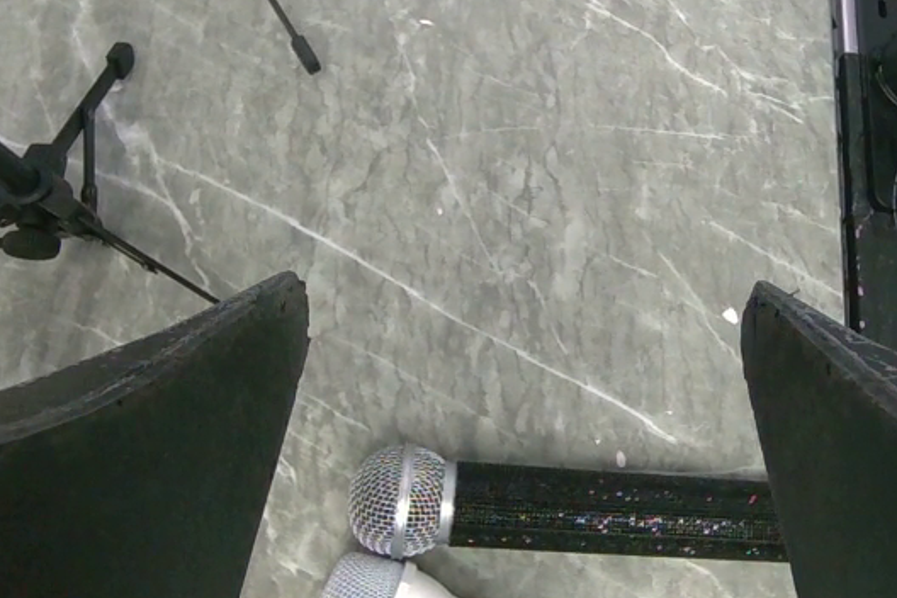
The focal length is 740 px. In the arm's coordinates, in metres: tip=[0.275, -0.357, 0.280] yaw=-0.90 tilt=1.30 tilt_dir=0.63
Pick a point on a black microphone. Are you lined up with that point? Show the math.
Black microphone: at (602, 508)
Going straight down, the gripper lands at: (480, 434)
Gap right in the picture: about 0.059 m
Gap up in the picture: about -0.037 m
Picture right, in the arm's axes = (cos(yaw), sin(yaw)) = (cos(-0.90), sin(-0.90)) = (0.622, -0.783)
Picture up, in the arm's axes = (-sin(yaw), cos(yaw)) = (0.783, 0.622)
Move = gap right * picture right + gap up * picture up = 0.059 * (0.622, -0.783) + (-0.037) * (0.783, 0.622) = (0.008, -0.069) m
Goal = tip + move = (0.275, -0.357) + (0.008, -0.069) = (0.283, -0.426) m
Length of the move = sqrt(0.008^2 + (-0.069)^2) = 0.069 m
Lined up (within 0.02 m)? 0.069 >= 0.02, so no
